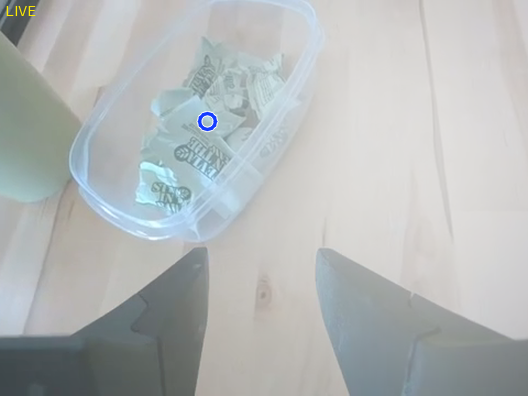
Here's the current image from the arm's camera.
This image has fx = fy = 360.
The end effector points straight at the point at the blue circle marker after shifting 2.2 cm to the left and 3.2 cm up.
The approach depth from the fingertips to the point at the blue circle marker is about 8.1 cm.
